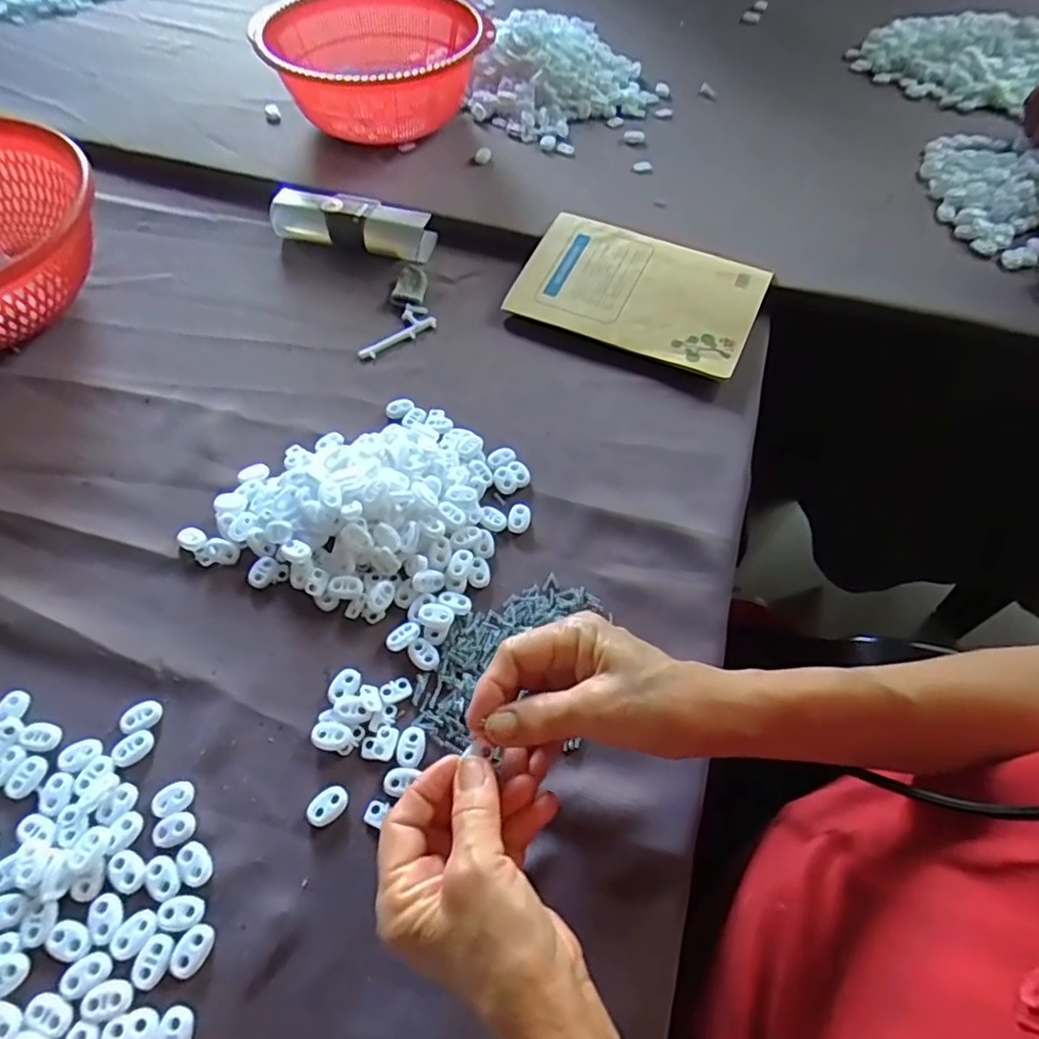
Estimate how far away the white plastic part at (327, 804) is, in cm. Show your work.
Endpoints: (345, 789), (309, 824)
Physical size ~ 2.7 cm
Size in pixels = sqrt((345 - 309)**2 + (824 - 789)**2) = 50 px
Focal length ~ 640 px
Depth = focal length * physical size / size in pixels = 640 * 2.7 / 50 = 34.6 cm
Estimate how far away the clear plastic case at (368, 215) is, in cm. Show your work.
Endpoints: (269, 208), (437, 239)
Physical size ~ 16.5 cm
Size in pixels = sqrt((437 - 269)**2 + (239 - 208)**2) = 171 px
Depth = focal length * physical size / size in pixels = 640 * 16.5 / 171 = 61.8 cm
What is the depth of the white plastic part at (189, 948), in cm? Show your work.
Endpoints: (208, 924), (175, 978)
Physical size ~ 3.1 cm
Size in pixels = sqrt((208 - 175)**2 + (978 - 924)**2) = 63 px
Depth = focal length * physical size / size in pixels = 640 * 3.1 / 63 = 31.5 cm
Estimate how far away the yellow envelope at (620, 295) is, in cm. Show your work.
Endpoints: (529, 257), (752, 328)
Physical size ~ 20.6 cm
Size in pixels = sqrt((752 - 529)**2 + (328 - 257)**2) = 234 px
Depth = focal length * physical size / size in pixels = 640 * 20.6 / 234 = 56.3 cm
